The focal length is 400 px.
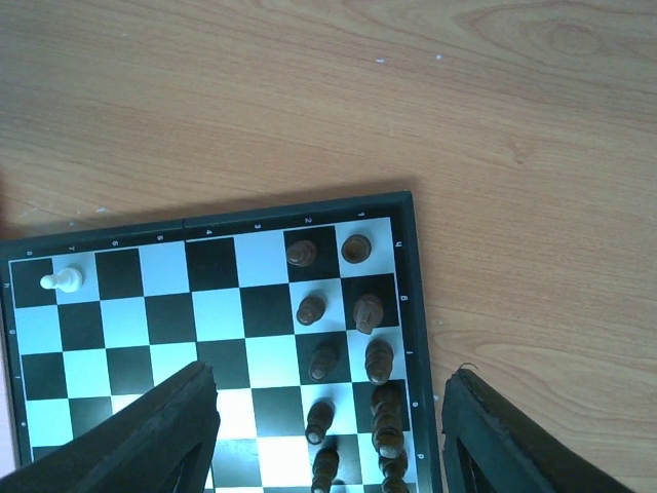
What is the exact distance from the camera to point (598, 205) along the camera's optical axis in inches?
9.28

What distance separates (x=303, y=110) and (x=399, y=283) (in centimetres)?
12.5

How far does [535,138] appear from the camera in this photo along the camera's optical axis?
23.9 cm

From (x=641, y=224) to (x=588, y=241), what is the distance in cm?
3.0

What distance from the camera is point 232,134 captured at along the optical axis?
0.263 metres

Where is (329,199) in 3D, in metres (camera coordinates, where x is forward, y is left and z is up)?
(0.256, 0.000, 0.029)

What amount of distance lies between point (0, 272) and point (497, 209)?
0.329 metres

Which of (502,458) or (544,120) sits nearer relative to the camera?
(502,458)

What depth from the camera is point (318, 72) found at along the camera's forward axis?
0.255m

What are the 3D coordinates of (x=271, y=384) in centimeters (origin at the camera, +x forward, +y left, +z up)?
(24.7, 3.5, -8.5)

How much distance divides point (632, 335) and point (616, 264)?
0.141 feet

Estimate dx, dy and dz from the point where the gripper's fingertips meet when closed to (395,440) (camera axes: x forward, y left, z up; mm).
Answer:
(94, -30, -58)

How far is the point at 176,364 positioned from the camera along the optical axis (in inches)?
10.05

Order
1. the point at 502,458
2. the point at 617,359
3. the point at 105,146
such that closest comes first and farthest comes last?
the point at 502,458
the point at 617,359
the point at 105,146

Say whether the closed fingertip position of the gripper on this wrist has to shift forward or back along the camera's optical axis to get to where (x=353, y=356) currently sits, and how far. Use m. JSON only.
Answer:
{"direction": "forward", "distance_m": 0.145}

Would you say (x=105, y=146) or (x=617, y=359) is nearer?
(x=617, y=359)

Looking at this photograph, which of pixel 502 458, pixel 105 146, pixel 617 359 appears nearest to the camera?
pixel 502 458

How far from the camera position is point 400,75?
248mm

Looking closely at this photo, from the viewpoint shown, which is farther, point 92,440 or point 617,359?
point 617,359

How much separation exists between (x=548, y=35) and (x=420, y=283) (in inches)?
6.56

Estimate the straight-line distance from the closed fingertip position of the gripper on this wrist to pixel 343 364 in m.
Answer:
0.151

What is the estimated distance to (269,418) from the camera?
0.248 metres

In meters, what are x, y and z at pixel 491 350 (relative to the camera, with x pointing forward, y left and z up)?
(0.246, -0.099, -0.064)

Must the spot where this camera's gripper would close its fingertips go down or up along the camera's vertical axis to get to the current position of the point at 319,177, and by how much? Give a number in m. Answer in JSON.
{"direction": "up", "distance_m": 0.077}

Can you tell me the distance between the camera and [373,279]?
0.237m

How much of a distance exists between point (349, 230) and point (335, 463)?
13.9 cm

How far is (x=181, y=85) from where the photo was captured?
26.7cm
